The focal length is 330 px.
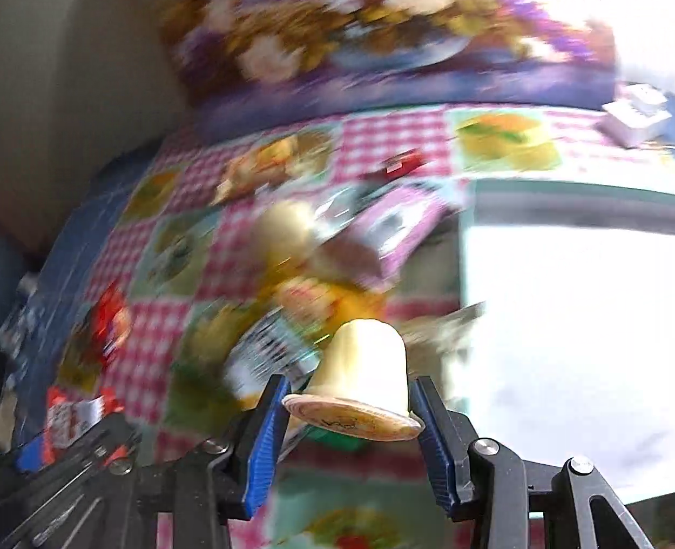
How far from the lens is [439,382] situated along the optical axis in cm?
16.0

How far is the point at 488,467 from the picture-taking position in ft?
0.210

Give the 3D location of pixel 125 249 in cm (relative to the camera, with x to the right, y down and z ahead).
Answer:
(-30.3, -4.0, 40.4)

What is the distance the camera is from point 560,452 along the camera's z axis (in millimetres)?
147

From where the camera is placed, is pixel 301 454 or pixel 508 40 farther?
pixel 508 40

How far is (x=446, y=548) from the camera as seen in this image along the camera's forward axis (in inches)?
5.47

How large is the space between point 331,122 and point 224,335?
0.974 ft

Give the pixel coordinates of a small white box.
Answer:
(638, 118)

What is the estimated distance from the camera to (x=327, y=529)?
0.546ft

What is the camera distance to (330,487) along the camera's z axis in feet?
0.601

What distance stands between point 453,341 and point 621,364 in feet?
0.435

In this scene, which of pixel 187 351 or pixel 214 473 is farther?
pixel 187 351

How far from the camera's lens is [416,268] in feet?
0.820

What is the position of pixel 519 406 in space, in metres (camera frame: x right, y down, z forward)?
(0.114, 0.081, 0.172)

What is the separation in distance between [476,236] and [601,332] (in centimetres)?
12.3

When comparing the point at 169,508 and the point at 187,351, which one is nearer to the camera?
the point at 169,508

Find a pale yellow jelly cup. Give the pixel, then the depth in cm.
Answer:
(360, 380), 9.8 cm

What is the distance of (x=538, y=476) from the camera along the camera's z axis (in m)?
0.062

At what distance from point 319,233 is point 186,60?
0.366 m
